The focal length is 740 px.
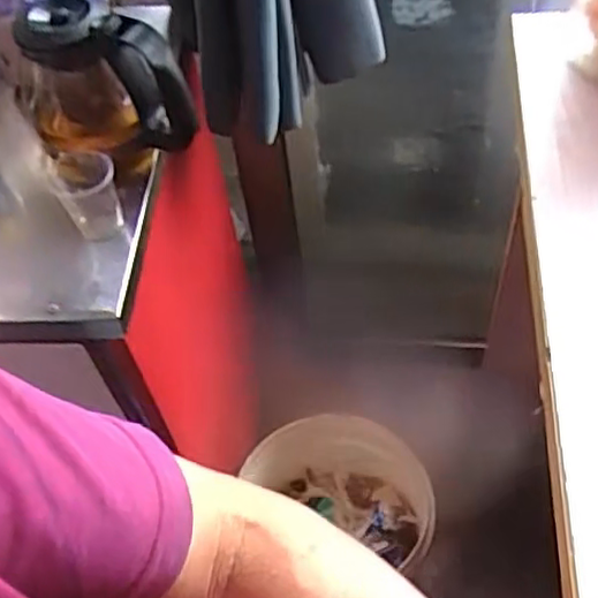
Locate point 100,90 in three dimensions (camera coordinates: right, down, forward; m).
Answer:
(-0.173, -0.180, 0.699)

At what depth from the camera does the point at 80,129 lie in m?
0.666

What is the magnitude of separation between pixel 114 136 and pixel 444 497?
0.929m

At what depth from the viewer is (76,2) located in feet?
2.150

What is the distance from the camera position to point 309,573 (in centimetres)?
31.1

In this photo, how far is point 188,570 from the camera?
1.018 feet

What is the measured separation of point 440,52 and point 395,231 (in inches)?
20.96

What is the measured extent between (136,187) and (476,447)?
860mm

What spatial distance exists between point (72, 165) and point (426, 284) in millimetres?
996

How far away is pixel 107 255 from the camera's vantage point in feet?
2.089

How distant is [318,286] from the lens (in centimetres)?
171.2

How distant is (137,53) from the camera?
622 millimetres

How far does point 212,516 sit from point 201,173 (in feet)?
1.585

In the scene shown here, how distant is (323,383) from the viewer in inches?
55.61

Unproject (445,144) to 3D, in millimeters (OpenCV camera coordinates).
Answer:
(258, -261, 1313)

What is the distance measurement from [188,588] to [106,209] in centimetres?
40.4

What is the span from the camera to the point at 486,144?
1.271m

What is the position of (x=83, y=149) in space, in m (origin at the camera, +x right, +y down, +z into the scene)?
(-0.180, -0.123, 0.665)
